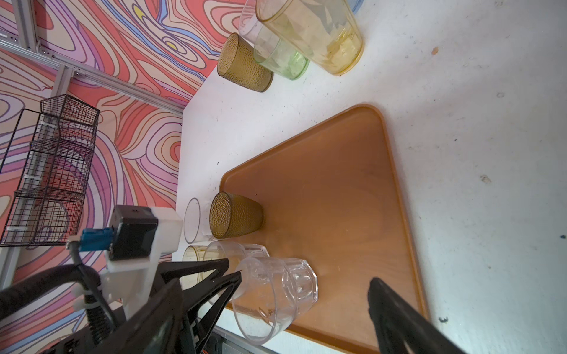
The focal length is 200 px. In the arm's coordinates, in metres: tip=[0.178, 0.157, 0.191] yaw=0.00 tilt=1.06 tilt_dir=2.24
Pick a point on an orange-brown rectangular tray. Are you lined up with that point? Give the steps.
Orange-brown rectangular tray: at (322, 182)
Spot straight below the gripper: (393, 261)
Error right in the image ~ -0.078 m
Error up in the image ~ 0.096 m
Image right, in the arm's axes = (cos(yaw), sin(yaw)) = (cos(0.00), sin(0.00)) = (1.000, 0.000)
Image up, in the arm's axes = (-sin(yaw), cos(yaw)) = (0.000, 1.000)
Move = error right * image right + error up * image up = -0.078 * (1.000, 0.000) + 0.096 * (0.000, 1.000) = (-0.078, 0.096) m
Goal = tip + move = (0.178, 0.157) + (-0.078, 0.096) = (0.100, 0.253) m
Distance to move = sqrt((-0.078)**2 + 0.096**2) = 0.124 m
Lined up (within 0.02 m)? 0.124 >= 0.02, so no
